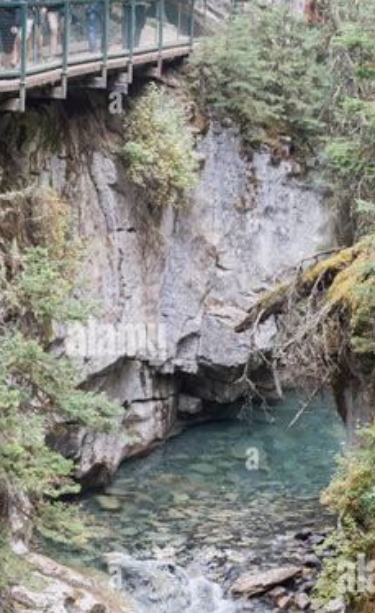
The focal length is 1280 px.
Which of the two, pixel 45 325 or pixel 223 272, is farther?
pixel 223 272

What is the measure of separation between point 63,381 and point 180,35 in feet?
49.2

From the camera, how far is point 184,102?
28169mm

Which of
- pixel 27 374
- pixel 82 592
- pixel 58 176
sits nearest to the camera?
pixel 27 374

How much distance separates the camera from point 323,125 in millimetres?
27608

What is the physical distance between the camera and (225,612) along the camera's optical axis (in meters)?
20.1

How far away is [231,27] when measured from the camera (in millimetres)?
29042

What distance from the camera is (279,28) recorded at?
2868 cm

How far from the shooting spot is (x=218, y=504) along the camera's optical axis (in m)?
24.4

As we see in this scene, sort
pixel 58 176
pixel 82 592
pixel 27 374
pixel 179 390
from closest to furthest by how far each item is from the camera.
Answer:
pixel 27 374 < pixel 82 592 < pixel 58 176 < pixel 179 390

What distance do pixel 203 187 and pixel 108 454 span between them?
6883 mm

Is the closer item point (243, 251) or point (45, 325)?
point (45, 325)

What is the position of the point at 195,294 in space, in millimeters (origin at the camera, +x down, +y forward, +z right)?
(-269, 28544, 178)

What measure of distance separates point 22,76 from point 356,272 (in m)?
5.51

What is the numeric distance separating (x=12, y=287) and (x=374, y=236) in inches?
207

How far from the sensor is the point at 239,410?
1160 inches

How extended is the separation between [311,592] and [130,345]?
7977mm

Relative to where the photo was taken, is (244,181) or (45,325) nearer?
(45,325)

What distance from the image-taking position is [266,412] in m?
29.2

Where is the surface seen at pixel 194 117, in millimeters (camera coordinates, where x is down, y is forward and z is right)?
(-4133, 28336, 133)

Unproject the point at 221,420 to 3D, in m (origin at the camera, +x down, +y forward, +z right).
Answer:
(2.65, 29.67, 0.80)

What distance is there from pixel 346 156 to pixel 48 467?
4.95 m

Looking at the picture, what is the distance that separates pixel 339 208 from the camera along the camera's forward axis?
23.8m
